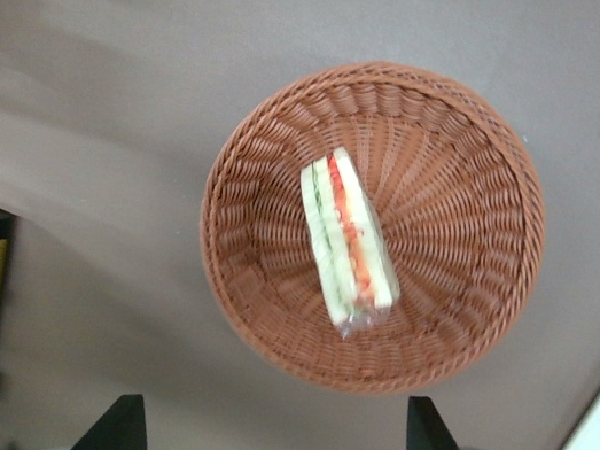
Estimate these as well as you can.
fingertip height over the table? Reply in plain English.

The drop is 11.5in.

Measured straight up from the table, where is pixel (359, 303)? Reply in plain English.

Its height is 5.1in.

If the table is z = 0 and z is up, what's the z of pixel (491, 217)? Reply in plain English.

Its height is 0.9in.

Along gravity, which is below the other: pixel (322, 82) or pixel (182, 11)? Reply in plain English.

It's pixel (182, 11).

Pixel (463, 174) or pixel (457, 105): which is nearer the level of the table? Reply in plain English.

Pixel (463, 174) is lower.

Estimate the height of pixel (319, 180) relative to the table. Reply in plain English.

Its height is 2.0in.

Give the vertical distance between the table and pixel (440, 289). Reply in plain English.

It's 0.6in up.

